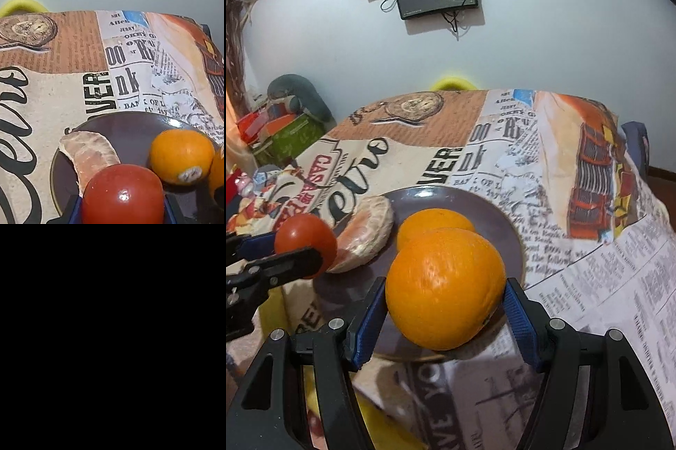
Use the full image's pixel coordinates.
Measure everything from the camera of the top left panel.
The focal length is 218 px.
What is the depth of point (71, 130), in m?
0.254
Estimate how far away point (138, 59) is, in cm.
34.6
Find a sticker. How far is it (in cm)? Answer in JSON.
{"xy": [190, 174], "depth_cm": 18.1}
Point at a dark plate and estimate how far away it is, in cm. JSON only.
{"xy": [123, 125], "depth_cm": 24.9}
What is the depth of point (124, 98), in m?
0.300
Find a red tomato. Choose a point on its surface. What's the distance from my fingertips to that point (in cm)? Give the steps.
Where the fingertips would meet: at (123, 201), depth ≈ 13.1 cm
Red tomato: at (123, 205), depth ≈ 10.0 cm
Forward = object depth − fingertip depth = 10.0 − 13.1 = -3.1 cm
Right of the fingertips ≈ 0.0 cm
Down from the fingertips ≈ -0.6 cm
Straight-line distance = √(forward² + right² + down²) = √((-3.1)² + 0.0² + (-0.6)²) = 3.2 cm
